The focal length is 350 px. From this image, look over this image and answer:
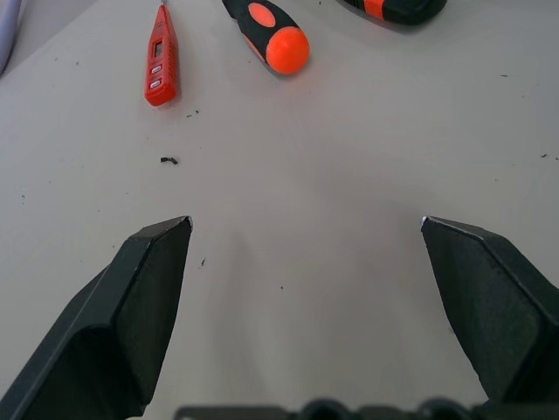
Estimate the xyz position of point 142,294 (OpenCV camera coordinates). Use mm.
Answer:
(-27, 16, 67)

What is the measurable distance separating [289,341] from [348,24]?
0.163 m

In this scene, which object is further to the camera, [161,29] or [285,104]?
[161,29]

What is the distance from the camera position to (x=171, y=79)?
0.199 metres

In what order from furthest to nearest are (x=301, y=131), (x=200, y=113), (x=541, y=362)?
(x=200, y=113), (x=301, y=131), (x=541, y=362)

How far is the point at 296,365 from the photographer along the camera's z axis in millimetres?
116

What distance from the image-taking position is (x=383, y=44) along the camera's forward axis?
17.0cm

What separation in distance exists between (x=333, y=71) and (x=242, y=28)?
5.3cm

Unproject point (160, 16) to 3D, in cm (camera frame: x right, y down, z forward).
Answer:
(-8.3, -13.6, 23.8)

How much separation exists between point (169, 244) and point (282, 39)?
0.121m

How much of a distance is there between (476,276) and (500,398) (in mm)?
24

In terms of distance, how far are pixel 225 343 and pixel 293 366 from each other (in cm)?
2.7

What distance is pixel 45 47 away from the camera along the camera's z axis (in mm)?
333

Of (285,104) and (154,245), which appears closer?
(154,245)

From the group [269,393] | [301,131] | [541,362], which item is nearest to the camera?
[541,362]

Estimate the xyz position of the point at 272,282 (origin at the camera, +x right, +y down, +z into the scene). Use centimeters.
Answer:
(-0.3, 2.7, 13.1)

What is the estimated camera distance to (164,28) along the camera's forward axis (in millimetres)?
226

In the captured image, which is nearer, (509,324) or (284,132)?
(509,324)

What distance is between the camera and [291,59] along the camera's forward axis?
6.49 inches

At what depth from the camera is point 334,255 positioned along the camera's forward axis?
0.412ft

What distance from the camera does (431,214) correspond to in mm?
113

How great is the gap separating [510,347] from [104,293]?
7.6cm

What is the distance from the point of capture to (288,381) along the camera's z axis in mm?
115
